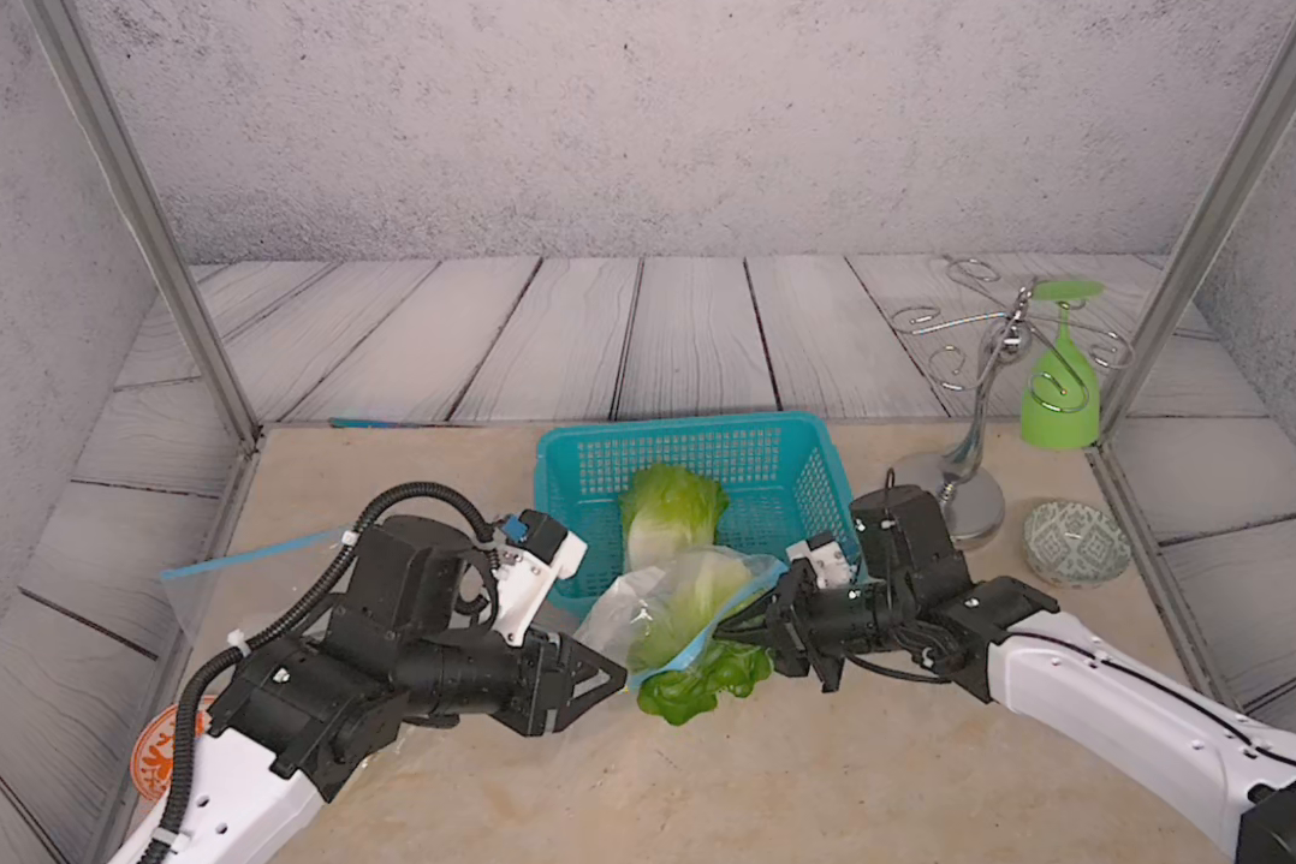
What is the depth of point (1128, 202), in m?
1.029
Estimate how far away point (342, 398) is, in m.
1.241
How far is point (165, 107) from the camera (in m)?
0.936
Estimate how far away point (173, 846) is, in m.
0.437
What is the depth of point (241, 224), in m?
1.040
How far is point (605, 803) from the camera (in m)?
0.904
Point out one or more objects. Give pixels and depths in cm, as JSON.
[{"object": "green plastic goblet", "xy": [1063, 398], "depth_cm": 86.8}, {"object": "silver metal cup rack", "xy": [990, 310], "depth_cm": 93.2}]
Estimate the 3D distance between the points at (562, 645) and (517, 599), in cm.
4.5
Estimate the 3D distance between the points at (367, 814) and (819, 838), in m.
0.444
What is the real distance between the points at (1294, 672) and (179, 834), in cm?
102.6
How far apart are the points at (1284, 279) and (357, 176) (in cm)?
98.5
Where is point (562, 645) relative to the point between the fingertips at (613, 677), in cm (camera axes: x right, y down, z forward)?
-3.5, -3.5, -6.7
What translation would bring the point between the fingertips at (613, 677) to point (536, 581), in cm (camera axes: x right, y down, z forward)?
-5.3, -7.9, -5.9
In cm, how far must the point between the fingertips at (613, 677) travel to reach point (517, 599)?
11.2
